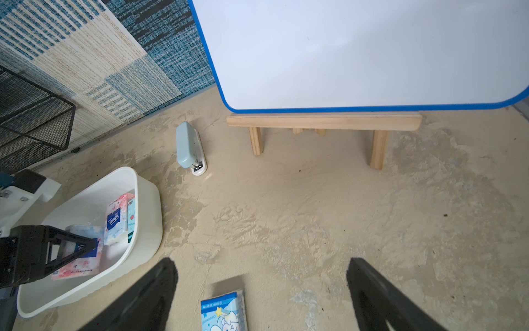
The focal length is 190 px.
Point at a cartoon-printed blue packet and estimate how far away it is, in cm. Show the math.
Pixel: (223, 313)
Opposite edges: (201, 311), (244, 309)
Size in pixels = √((244 − 201)² + (311 − 309)²) = 43 px
Actual size ≈ 5.6 cm
Distance = focal length × actual size ÷ size in pixels = 190 × 5.6 ÷ 43 = 24.7 cm
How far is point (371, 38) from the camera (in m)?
0.16
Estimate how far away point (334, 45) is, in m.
0.18
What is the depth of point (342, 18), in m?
0.16
